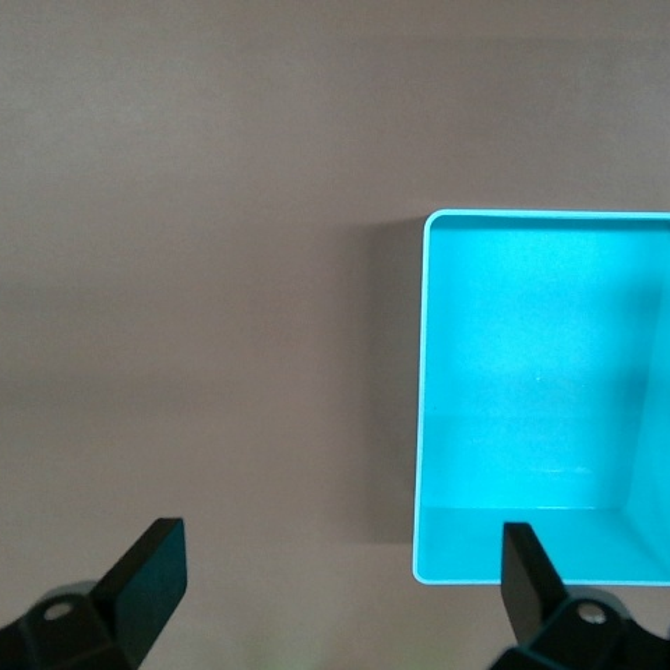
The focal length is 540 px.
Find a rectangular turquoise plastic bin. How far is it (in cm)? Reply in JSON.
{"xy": [581, 328], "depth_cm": 50.3}
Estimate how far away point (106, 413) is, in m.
0.530
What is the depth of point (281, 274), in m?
0.492
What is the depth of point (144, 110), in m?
0.454
